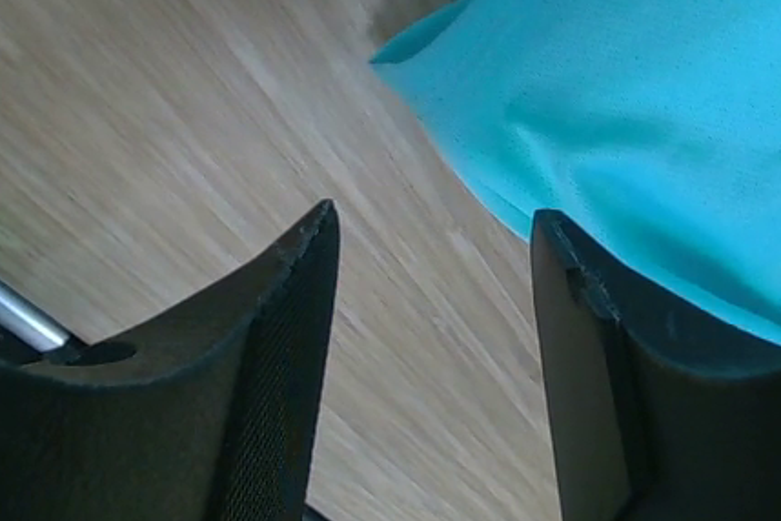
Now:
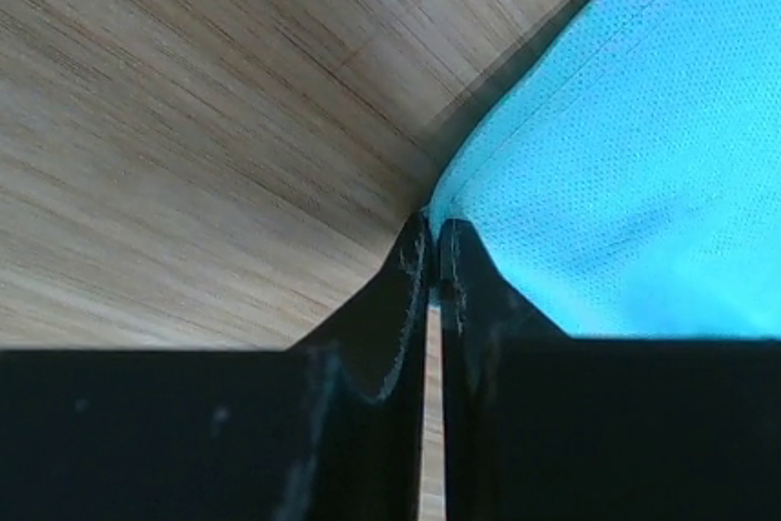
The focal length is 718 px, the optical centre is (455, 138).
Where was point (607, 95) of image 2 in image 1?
out of view
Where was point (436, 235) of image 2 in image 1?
on the gripper
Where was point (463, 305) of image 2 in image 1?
on the gripper
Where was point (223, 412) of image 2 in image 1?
on the gripper
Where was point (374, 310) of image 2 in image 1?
on the gripper
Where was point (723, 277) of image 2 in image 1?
out of view
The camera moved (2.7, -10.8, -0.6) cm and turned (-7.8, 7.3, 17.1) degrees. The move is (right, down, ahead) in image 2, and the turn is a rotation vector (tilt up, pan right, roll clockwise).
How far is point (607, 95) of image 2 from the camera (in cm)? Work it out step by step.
Match in image 1: out of view, so can't triangulate
Depth by eye ≈ 14.4 cm
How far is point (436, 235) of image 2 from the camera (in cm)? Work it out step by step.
Match in image 1: it moves with the camera, so can't triangulate
Depth by eye ≈ 13.6 cm
